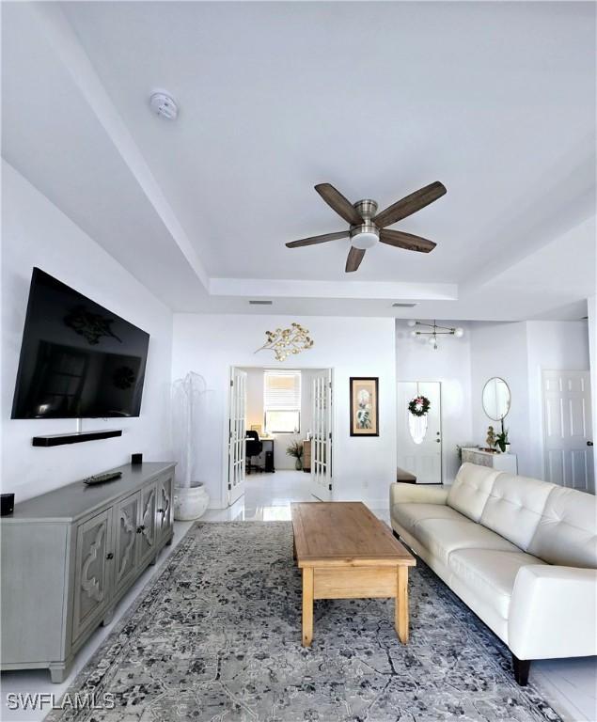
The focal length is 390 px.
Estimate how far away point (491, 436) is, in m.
6.230
